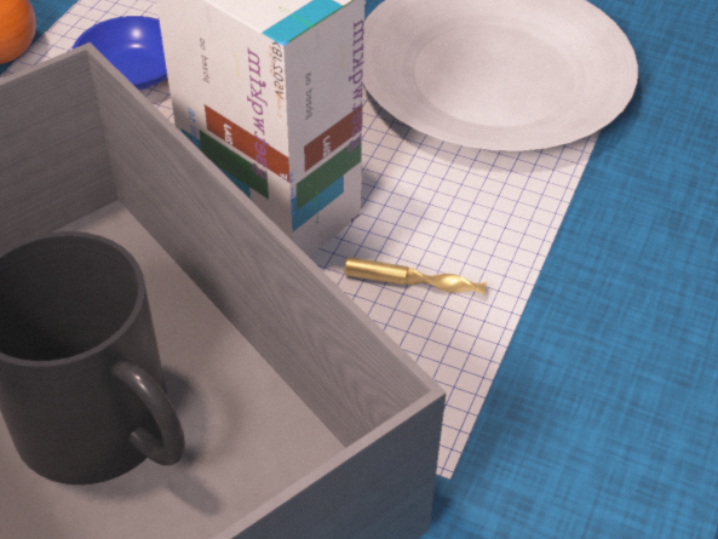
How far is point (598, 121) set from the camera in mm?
734

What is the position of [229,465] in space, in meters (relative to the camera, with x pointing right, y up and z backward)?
(-0.067, -0.102, -0.575)

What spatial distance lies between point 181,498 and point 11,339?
0.387 ft

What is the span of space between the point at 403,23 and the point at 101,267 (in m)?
0.352

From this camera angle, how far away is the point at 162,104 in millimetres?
768

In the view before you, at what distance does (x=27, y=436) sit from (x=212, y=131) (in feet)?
0.668

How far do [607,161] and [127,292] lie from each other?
34.5 centimetres

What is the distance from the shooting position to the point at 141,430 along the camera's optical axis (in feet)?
1.818

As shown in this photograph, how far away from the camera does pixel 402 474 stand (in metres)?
0.488

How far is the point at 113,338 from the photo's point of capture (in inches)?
19.74

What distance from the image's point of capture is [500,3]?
2.736 feet

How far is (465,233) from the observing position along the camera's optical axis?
691 millimetres

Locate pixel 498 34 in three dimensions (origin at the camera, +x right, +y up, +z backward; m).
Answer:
(0.104, 0.175, -0.821)

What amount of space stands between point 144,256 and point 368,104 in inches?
7.88

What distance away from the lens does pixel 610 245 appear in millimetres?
687

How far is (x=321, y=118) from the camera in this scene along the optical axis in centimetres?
60.5

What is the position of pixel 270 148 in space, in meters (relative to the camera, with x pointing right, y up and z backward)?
(-0.048, 0.066, -0.607)
